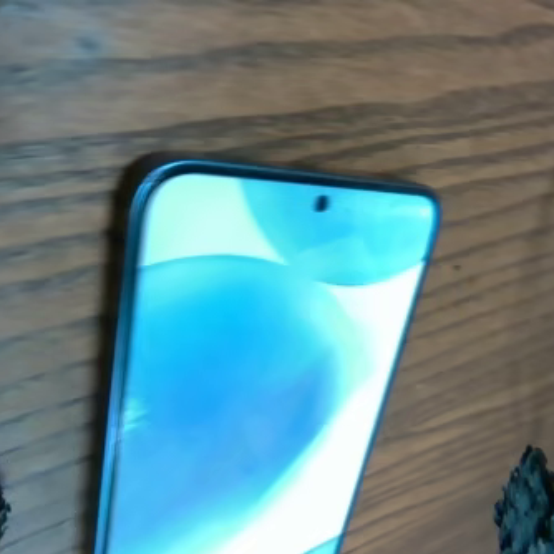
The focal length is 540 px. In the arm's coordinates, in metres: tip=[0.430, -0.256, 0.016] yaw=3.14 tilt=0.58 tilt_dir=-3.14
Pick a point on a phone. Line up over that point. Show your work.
Phone: at (277, 254)
Spot straight below the gripper: (200, 429)
Offset right in the image ≈ 0.017 m
Offset up in the image ≈ 0.035 m
Image right, in the arm's axes = (cos(yaw), sin(yaw)) = (cos(3.14), sin(3.14)) = (-1.000, 0.002)
Image up, in the arm's axes = (-sin(yaw), cos(yaw)) = (-0.002, -1.000)
Move = offset right × image right + offset up × image up = 0.017 × (-1.000, 0.002) + 0.035 × (-0.002, -1.000) = (-0.017, -0.035) m
Target = tip + move = (0.430, -0.256) + (-0.017, -0.035) = (0.413, -0.291) m
Length of the move = √((-0.017)² + (-0.035)²) = 0.039 m
Already lined up (within 0.02 m)? 0.039 ≥ 0.02, so no
